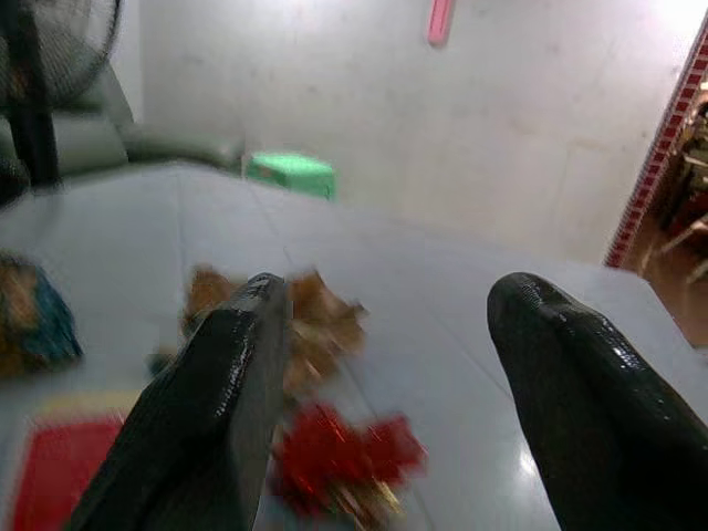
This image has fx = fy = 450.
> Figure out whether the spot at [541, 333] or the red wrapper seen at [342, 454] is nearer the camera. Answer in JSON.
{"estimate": "spot at [541, 333]"}
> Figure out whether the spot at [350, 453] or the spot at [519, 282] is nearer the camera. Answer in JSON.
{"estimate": "spot at [519, 282]"}
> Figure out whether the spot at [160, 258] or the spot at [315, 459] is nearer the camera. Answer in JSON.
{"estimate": "spot at [315, 459]"}
